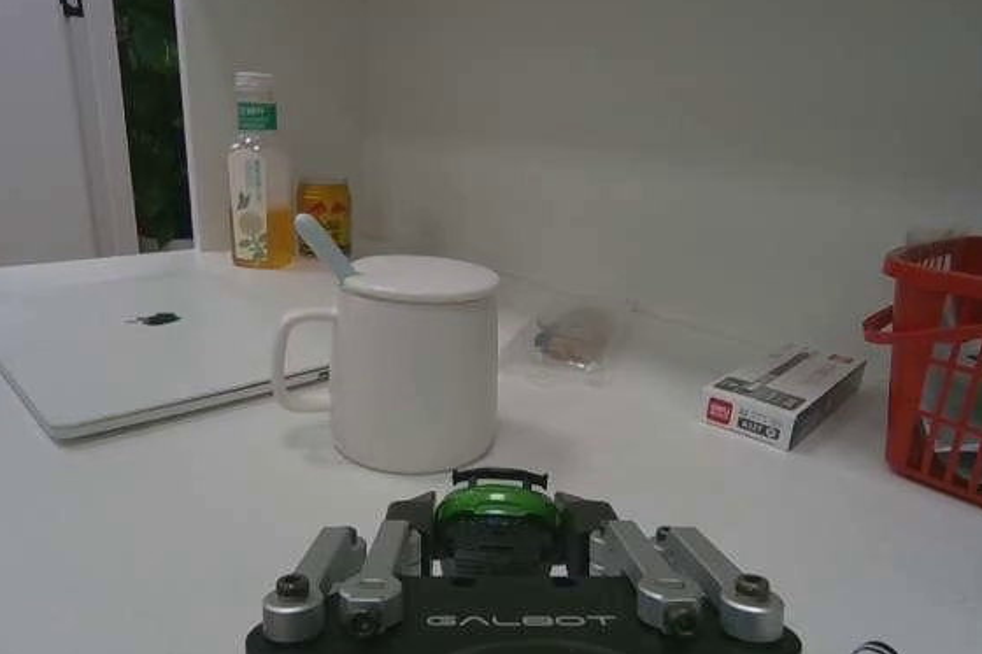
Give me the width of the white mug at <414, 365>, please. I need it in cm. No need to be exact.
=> I'd put it at 12 centimetres.
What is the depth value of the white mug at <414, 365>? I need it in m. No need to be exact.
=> I'd estimate 0.33 metres.
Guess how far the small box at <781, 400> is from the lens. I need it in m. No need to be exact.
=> Estimated at 0.41 metres.
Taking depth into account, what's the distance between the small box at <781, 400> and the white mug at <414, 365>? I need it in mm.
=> 229 millimetres or so.
